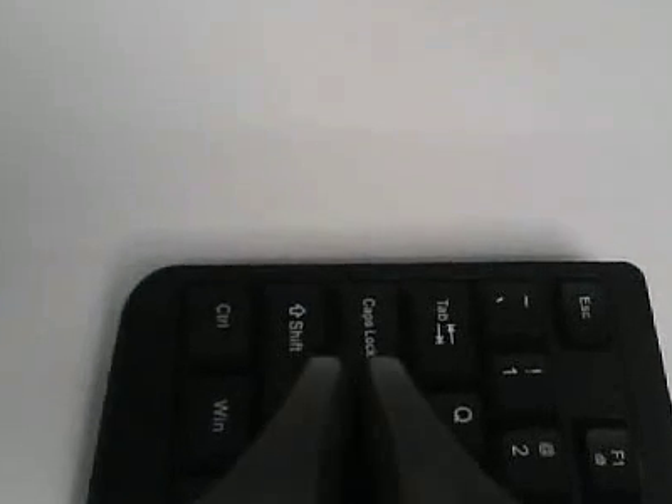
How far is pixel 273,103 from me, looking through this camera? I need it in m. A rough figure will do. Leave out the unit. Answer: 0.25
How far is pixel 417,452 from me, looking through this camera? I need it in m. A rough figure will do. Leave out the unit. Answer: 0.09
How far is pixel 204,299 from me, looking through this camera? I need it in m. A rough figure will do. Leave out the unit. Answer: 0.21
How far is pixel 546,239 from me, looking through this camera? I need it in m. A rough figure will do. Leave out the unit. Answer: 0.25
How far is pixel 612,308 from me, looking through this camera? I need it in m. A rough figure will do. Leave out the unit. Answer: 0.22
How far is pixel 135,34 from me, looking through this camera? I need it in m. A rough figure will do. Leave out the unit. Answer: 0.26
